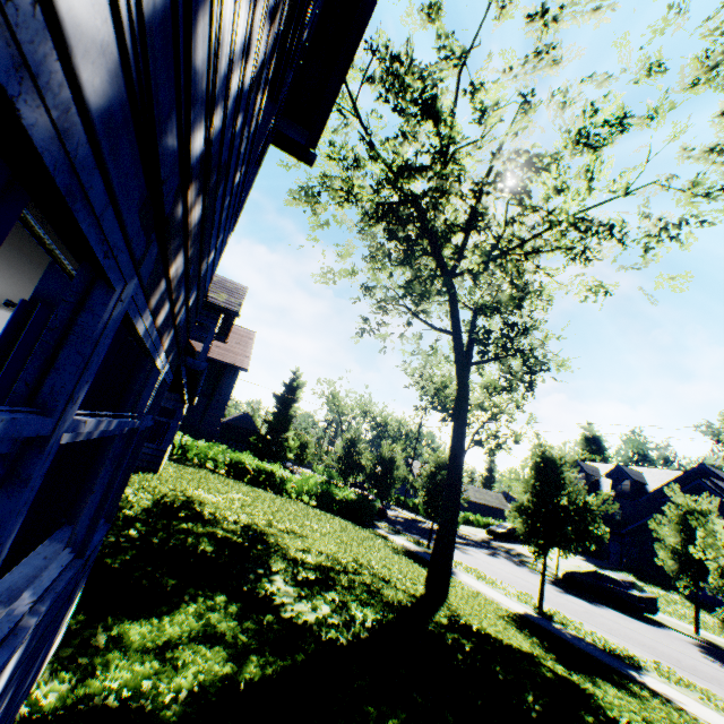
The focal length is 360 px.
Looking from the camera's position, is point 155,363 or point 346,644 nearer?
point 155,363

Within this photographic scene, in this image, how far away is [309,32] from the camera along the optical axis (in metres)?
4.27

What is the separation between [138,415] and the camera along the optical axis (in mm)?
2861

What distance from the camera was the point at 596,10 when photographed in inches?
385

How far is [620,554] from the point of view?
124 feet

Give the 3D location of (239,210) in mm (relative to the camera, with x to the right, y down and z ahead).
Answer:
(-1401, -1724, 4133)

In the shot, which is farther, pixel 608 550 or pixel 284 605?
pixel 608 550

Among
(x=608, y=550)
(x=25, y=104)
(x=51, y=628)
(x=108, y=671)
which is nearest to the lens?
(x=25, y=104)

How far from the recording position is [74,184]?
673mm

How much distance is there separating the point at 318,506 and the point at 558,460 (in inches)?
607

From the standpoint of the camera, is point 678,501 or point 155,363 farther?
point 678,501

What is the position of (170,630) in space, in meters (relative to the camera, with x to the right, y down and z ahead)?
(-2.14, 3.00, 4.04)

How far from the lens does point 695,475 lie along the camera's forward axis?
34.7 metres

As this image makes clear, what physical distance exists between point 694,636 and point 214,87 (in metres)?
27.9

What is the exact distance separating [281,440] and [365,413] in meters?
16.5

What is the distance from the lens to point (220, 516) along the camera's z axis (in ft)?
34.9

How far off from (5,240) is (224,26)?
97 centimetres

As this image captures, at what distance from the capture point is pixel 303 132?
218 inches

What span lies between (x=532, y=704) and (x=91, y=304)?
754 cm

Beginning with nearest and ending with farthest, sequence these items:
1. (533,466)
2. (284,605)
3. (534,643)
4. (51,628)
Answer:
(51,628) < (284,605) < (534,643) < (533,466)

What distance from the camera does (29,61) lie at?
18.0 inches

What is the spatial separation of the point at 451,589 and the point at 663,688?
6027mm

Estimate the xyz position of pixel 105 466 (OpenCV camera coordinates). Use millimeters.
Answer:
(-1929, 788, 2725)
